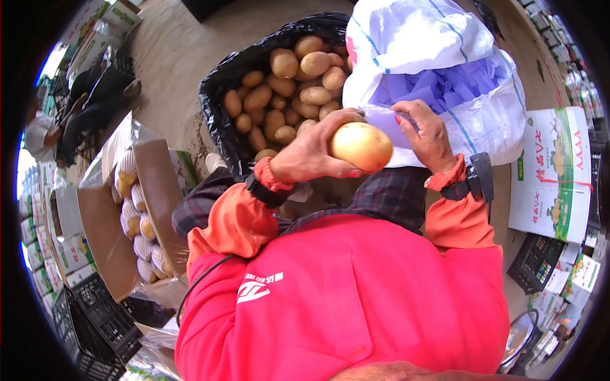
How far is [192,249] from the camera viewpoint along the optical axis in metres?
0.235

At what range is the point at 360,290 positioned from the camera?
0.173m

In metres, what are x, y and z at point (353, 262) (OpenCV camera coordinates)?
(0.041, 0.080, 0.204)

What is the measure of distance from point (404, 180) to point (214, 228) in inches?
15.09

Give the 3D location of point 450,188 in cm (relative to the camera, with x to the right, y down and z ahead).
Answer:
(19.4, -0.2, 23.5)

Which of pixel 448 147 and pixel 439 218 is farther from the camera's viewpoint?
pixel 439 218

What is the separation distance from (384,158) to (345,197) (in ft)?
1.665

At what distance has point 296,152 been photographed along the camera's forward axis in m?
0.235

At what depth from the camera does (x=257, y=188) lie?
245 mm

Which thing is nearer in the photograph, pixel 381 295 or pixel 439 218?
pixel 381 295

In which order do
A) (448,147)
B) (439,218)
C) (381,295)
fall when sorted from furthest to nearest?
(439,218), (448,147), (381,295)

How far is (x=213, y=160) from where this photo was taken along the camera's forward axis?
0.724m

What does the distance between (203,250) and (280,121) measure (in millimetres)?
491

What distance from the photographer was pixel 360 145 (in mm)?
215

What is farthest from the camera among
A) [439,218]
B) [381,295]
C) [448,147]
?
[439,218]

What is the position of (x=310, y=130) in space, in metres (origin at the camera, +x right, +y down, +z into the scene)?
(-0.007, -0.073, 0.233)

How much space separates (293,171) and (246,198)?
7.3 cm

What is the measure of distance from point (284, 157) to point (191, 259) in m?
0.205

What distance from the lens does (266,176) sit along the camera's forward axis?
23.8 centimetres

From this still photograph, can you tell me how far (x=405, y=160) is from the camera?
377 millimetres

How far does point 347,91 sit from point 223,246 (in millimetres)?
308

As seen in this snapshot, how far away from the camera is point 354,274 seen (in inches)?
7.50
